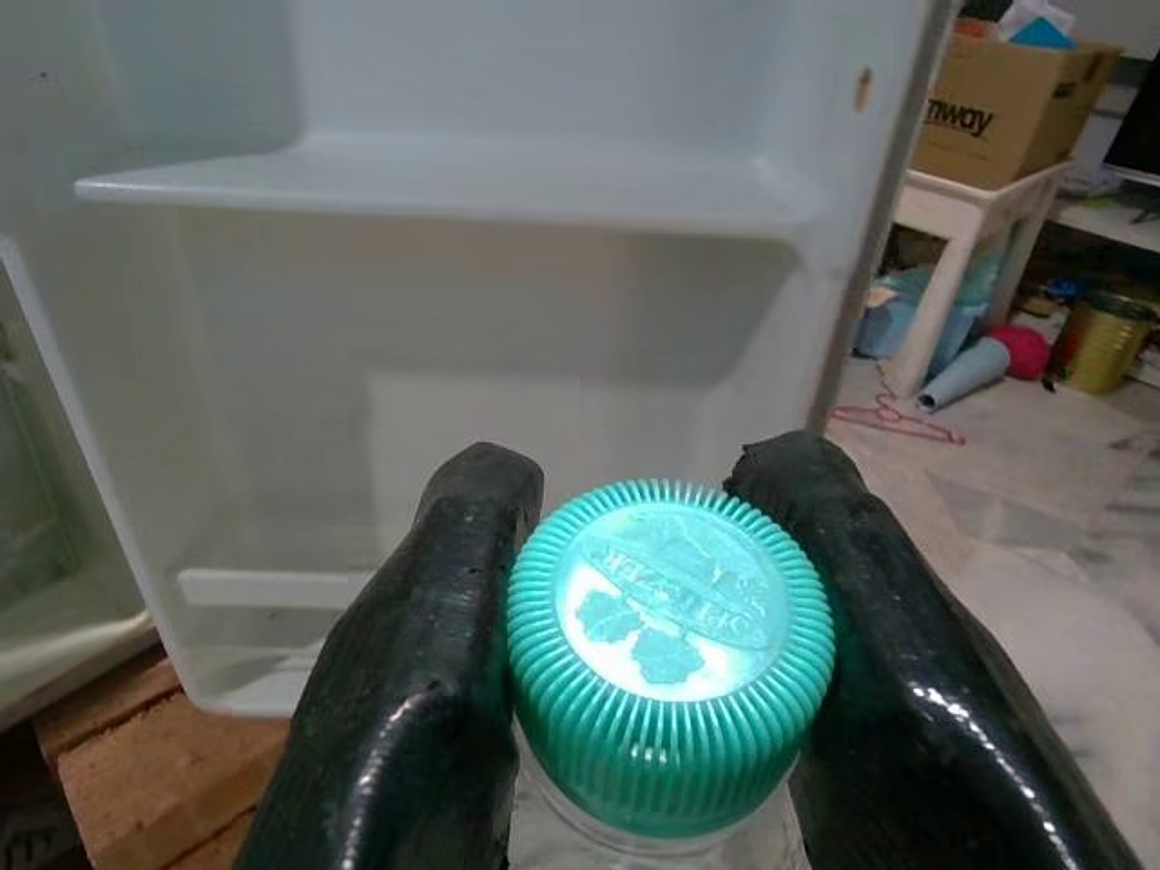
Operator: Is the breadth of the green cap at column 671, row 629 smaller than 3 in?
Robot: Yes
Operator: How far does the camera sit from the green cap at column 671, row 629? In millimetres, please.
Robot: 66
